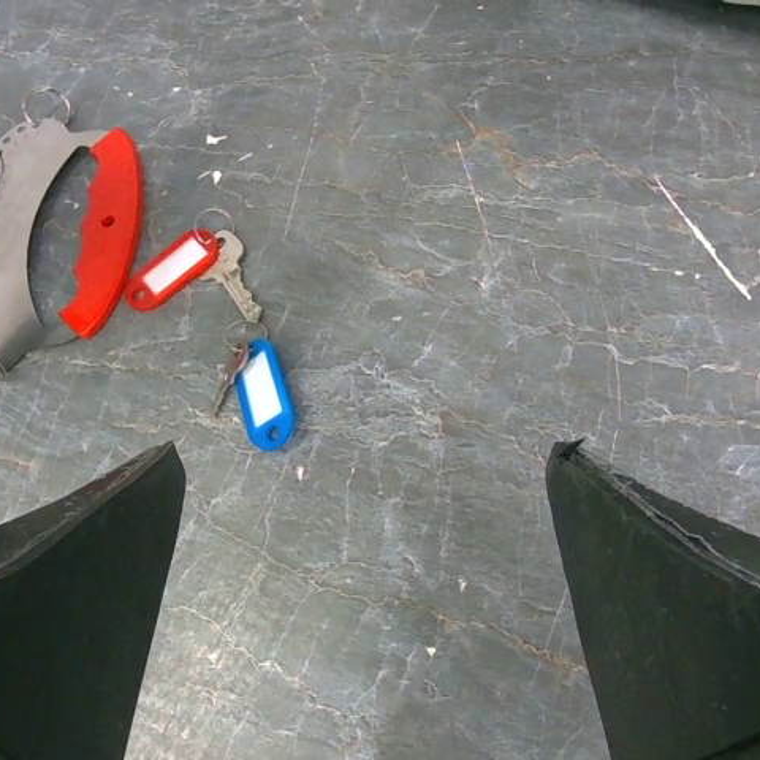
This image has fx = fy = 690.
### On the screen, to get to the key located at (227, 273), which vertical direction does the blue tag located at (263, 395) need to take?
up

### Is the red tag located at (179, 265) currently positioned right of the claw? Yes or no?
no

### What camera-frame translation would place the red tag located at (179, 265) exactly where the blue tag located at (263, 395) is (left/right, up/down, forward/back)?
44 mm right, 57 mm down, 38 mm back

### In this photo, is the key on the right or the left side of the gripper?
left

